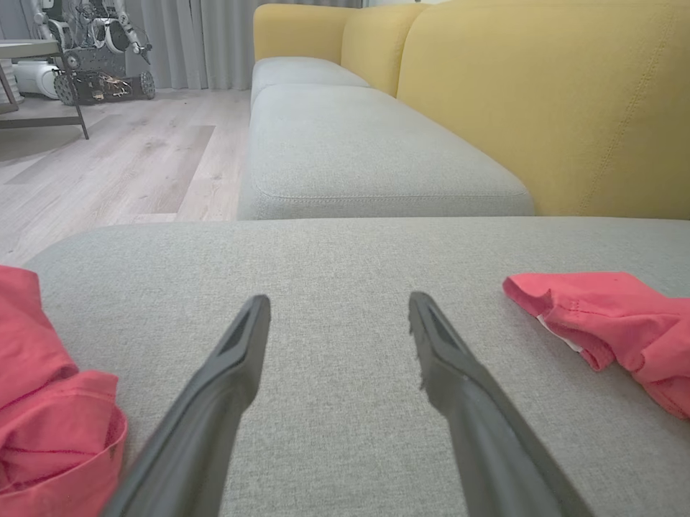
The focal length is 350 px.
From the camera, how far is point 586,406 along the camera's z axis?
22.4 cm

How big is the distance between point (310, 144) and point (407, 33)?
3.527ft

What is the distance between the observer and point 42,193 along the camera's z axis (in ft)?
4.193

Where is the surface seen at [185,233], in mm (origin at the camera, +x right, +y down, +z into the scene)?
(-183, -29, 399)

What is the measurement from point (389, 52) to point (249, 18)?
88.07 inches

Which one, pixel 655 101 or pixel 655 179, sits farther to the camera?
pixel 655 179

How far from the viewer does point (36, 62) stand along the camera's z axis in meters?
2.512

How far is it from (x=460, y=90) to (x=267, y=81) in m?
0.998

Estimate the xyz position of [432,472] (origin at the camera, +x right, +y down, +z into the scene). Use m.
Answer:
(0.048, 0.118, 0.187)

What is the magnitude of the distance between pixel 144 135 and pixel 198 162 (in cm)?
59.8

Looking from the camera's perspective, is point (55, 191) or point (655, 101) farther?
point (55, 191)

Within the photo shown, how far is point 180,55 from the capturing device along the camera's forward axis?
10.339ft

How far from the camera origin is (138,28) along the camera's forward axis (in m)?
2.850

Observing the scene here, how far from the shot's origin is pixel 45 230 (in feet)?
3.508

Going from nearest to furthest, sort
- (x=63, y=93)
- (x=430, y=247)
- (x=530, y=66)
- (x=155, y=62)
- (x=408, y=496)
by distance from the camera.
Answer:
(x=408, y=496) → (x=430, y=247) → (x=530, y=66) → (x=63, y=93) → (x=155, y=62)

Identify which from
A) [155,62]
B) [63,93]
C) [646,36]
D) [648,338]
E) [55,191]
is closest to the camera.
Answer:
[648,338]

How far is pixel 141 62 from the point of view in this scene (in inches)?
109.18

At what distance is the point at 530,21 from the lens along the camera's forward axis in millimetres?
778

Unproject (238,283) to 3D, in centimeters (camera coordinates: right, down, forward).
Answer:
(-9.5, 2.2, 31.1)

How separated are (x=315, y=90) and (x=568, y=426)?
4.275 feet

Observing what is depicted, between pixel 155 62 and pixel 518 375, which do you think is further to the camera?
pixel 155 62

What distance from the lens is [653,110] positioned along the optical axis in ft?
1.832

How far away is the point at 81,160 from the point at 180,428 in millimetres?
1984
